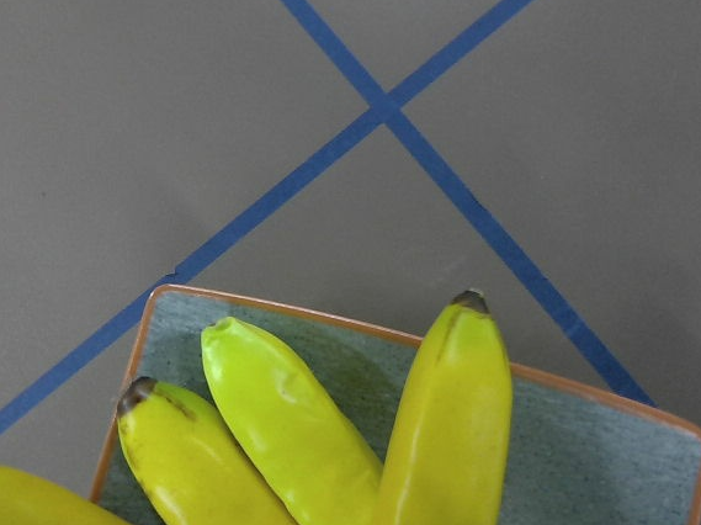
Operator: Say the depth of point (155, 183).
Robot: Approximately 0.297 m.
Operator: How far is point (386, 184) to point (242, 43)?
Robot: approx 0.107 m
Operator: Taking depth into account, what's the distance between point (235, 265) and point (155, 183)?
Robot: It's about 0.062 m.
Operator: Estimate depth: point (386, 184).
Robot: That's 0.281 m.
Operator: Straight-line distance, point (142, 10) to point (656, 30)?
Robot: Approximately 0.262 m.
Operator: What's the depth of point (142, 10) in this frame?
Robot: About 0.308 m.
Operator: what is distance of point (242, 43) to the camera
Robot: It's roughly 0.299 m from the lens.
